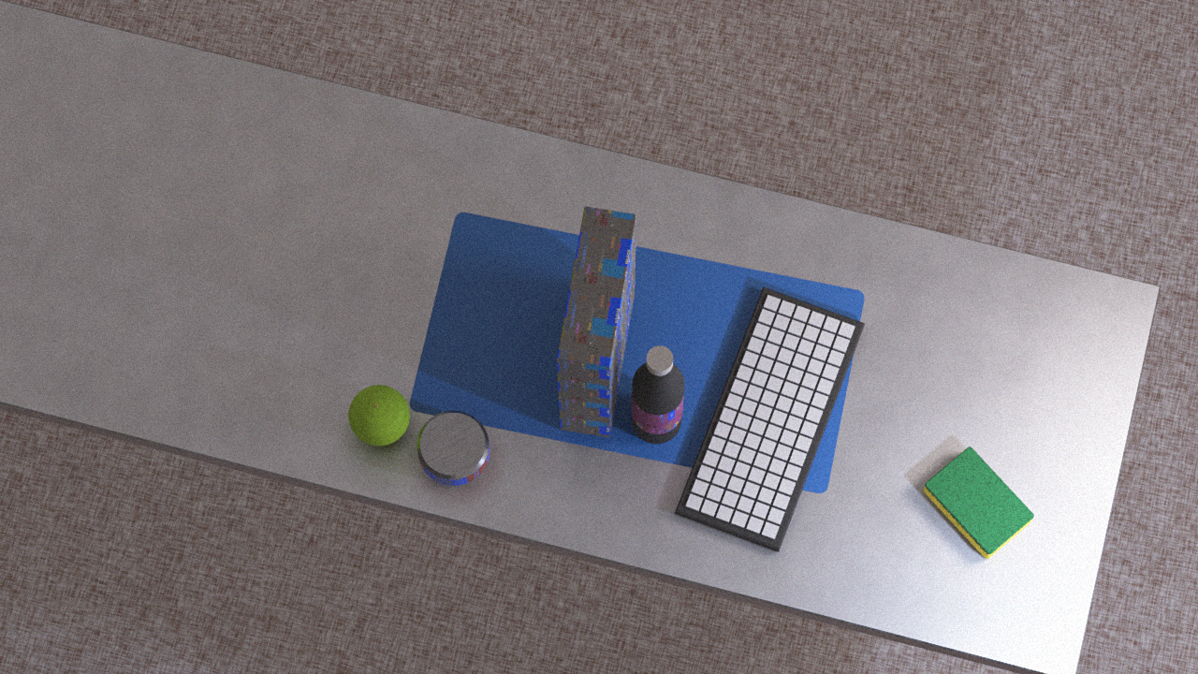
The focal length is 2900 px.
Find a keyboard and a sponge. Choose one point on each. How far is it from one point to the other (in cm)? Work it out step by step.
Keyboard: at (769, 419), depth: about 343.9 cm
Sponge: at (978, 503), depth: about 339.3 cm
Gap in the image plane: about 26.0 cm
Depth gap = 343.9 - 339.3 = 4.6 cm
Total distance = sqrt(gap in the image plane^2 + depth gap^2) = sqrt(26.0^2 + 4.6^2) = 26.4 cm
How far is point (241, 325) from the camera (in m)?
3.495
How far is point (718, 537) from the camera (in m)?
3.408
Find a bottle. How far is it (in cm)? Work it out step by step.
Location: (657, 397)
Edge pixels: (632, 394), (683, 394)
Apparent size = 683 - 632 = 51 px
Physical size: about 5.9 cm
Depth = focal length * physical size / apparent size = 2900 * 5.9 / 51 = 335.5 cm
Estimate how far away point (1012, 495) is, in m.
3.396
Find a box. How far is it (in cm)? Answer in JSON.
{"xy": [596, 321], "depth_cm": 321.0}
